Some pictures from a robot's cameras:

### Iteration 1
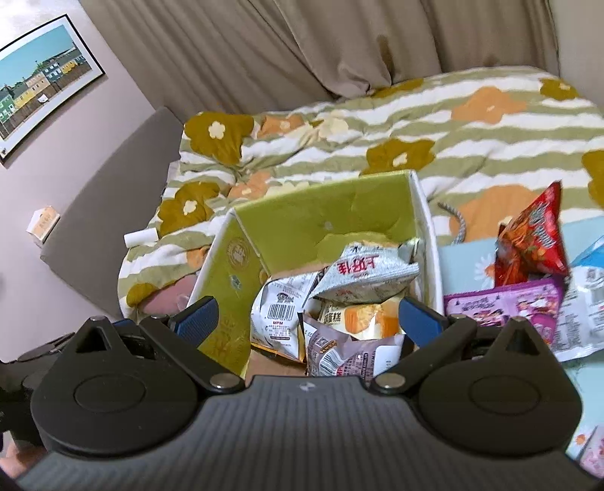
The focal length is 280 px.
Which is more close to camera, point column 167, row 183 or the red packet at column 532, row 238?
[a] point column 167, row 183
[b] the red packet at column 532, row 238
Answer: b
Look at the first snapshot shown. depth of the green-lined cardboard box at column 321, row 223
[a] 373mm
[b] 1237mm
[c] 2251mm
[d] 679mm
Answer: a
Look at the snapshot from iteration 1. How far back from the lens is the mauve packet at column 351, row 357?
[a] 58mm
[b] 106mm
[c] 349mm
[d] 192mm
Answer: d

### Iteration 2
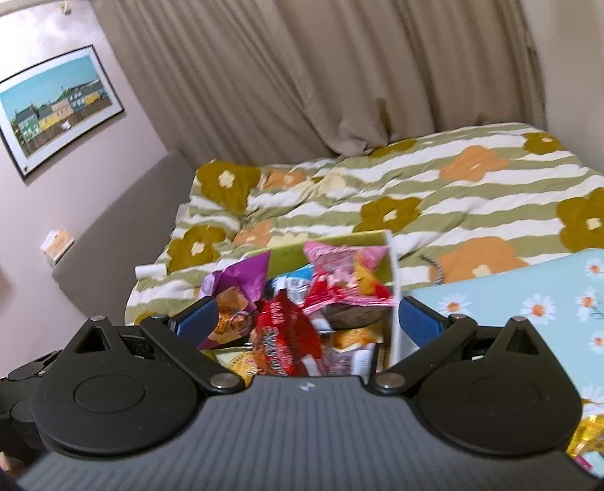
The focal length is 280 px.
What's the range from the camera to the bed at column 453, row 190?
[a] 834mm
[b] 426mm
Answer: a
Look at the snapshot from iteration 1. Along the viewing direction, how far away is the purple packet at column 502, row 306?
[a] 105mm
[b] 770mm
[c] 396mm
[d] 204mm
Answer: d
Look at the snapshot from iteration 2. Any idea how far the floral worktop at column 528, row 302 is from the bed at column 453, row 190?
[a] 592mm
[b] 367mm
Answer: a
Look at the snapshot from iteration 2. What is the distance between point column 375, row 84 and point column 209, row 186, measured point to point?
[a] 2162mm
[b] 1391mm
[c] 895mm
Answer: c
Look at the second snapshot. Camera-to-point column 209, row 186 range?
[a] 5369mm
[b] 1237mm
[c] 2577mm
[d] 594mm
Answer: b
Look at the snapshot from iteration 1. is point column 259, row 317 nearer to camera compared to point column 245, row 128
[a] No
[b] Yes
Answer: b
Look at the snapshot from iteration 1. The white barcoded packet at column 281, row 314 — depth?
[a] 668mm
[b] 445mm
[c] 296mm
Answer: c
